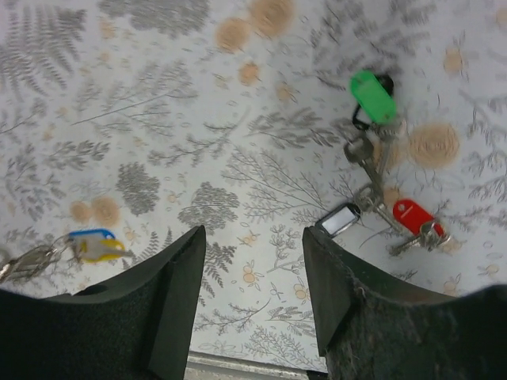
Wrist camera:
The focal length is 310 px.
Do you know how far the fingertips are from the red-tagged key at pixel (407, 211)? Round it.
Approximately 7in
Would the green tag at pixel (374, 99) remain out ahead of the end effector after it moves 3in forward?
Yes
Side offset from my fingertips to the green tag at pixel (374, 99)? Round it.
Right by 4in
